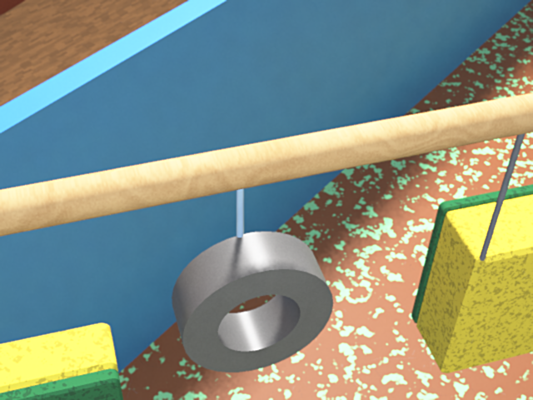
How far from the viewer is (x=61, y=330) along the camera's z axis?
58.7cm

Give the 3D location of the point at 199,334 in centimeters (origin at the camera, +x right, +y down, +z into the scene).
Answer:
(-2.4, 4.9, 28.5)

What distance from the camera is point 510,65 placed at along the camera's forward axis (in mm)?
1054

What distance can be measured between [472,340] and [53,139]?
0.910ft

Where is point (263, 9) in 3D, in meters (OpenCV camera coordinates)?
(-0.002, -0.149, 0.612)

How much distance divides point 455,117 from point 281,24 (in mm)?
390

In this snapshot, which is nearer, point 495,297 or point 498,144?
point 495,297

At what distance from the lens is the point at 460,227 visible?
354mm

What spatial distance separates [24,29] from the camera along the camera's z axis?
2.85 m

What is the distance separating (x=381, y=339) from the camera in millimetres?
719

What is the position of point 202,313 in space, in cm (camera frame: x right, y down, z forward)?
(-2.3, 4.0, 27.7)

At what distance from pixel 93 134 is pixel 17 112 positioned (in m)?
0.06

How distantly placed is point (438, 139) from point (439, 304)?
13.7 centimetres

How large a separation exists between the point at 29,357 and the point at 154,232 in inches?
13.86

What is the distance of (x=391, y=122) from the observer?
0.888 ft

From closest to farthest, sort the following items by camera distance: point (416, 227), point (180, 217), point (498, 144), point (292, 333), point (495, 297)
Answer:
point (292, 333), point (495, 297), point (180, 217), point (416, 227), point (498, 144)

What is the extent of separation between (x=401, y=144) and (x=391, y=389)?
45.5 centimetres

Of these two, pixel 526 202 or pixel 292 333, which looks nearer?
pixel 292 333

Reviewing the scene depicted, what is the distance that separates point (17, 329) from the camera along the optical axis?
54.4cm

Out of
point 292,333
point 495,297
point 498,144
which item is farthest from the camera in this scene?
point 498,144

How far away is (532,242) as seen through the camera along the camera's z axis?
348mm

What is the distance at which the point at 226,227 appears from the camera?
2.381 ft
